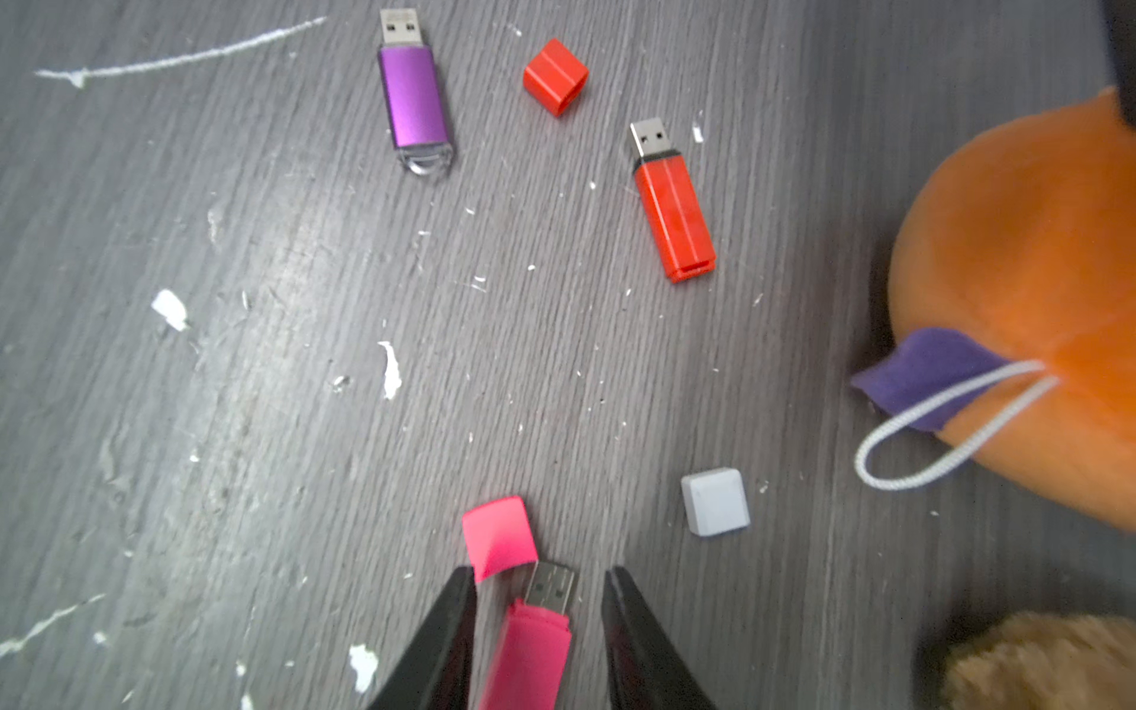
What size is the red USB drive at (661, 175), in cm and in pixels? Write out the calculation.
Real size ≈ 5.4 cm
Endpoints: (644, 120), (694, 275)
Size in the image = sqrt((694 - 644)^2 + (275 - 120)^2) = 163 px
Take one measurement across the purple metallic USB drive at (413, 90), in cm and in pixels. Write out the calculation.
Real size ≈ 1.6 cm
Endpoints: (385, 97), (437, 86)
Size in the image = sqrt((437 - 385)^2 + (97 - 86)^2) = 53 px
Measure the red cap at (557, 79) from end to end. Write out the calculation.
Real size ≈ 1.8 cm
Endpoints: (534, 58), (576, 96)
Size in the image = sqrt((576 - 534)^2 + (96 - 58)^2) = 57 px
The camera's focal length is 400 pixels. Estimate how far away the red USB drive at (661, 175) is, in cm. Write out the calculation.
Distance = focal length * real size / size in the image = 400 * 5.4 / 163 = 13.3 cm
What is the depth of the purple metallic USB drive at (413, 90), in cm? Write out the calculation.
Distance = focal length * real size / size in the image = 400 * 1.6 / 53 = 12.1 cm
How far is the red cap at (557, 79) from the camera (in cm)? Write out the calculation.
Distance = focal length * real size / size in the image = 400 * 1.8 / 57 = 12.6 cm
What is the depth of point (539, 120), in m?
0.139
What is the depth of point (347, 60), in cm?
12.9
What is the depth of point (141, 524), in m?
0.103
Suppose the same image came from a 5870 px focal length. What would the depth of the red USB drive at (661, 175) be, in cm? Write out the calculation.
Distance = focal length * real size / size in the image = 5870 * 5.4 / 163 = 194.5 cm
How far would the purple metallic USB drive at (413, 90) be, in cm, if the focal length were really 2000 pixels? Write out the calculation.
Distance = focal length * real size / size in the image = 2000 * 1.6 / 53 = 60.4 cm
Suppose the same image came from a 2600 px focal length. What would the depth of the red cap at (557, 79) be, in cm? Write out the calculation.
Distance = focal length * real size / size in the image = 2600 * 1.8 / 57 = 82.1 cm
